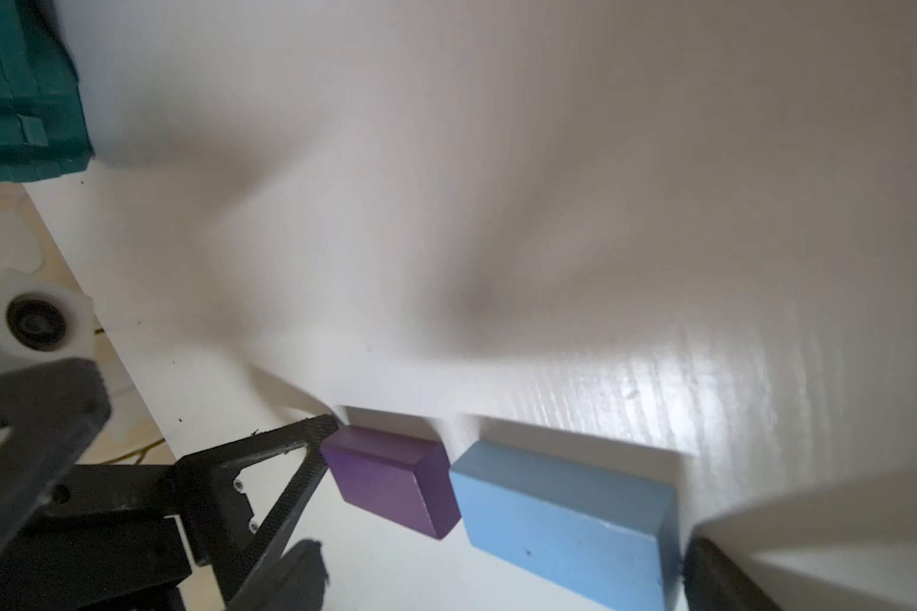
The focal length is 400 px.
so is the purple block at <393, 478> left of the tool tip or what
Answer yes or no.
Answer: yes
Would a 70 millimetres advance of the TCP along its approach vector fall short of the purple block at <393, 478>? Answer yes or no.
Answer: no
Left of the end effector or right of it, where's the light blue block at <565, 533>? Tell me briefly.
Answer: Right!
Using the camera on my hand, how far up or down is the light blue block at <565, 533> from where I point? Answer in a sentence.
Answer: Moving 8 millimetres up aligns it.
